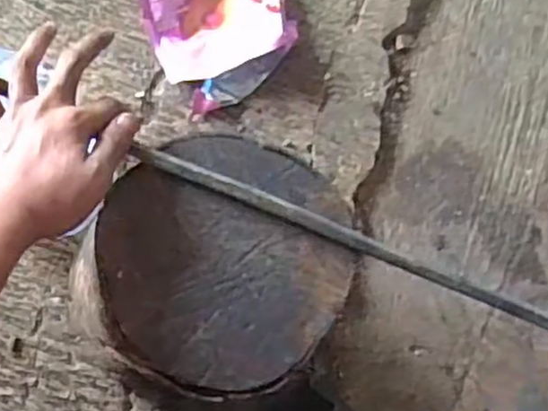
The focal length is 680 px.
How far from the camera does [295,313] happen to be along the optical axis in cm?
51.0

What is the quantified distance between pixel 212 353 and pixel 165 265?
7.1 cm

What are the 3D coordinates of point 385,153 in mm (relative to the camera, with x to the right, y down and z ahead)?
(114, -54, 794)

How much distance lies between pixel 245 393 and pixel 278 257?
10.4cm

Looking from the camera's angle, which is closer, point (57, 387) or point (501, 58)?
point (57, 387)

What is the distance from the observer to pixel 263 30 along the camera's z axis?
739 millimetres

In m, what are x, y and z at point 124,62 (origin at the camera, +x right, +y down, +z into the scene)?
(-0.158, -0.148, 0.713)

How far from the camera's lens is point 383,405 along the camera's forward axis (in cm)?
72.7

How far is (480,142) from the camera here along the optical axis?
0.839m

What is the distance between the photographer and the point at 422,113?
2.701ft

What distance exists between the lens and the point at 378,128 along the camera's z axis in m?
0.789

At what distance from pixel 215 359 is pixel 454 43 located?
53.0cm

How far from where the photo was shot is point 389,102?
0.808m

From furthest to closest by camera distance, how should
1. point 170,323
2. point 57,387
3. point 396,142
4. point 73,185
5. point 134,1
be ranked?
1. point 396,142
2. point 134,1
3. point 57,387
4. point 170,323
5. point 73,185

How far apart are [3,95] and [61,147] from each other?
0.075 m

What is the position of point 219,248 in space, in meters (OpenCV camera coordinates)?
(-0.042, 0.032, 0.504)

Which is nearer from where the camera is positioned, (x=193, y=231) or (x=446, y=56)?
(x=193, y=231)

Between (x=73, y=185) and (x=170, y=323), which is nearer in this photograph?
(x=73, y=185)

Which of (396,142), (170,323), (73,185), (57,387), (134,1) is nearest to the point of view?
(73,185)

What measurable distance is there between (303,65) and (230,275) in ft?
1.133

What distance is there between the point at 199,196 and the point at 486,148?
43.9 centimetres

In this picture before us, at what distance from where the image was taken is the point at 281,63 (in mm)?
761

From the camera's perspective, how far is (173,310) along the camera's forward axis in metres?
0.478
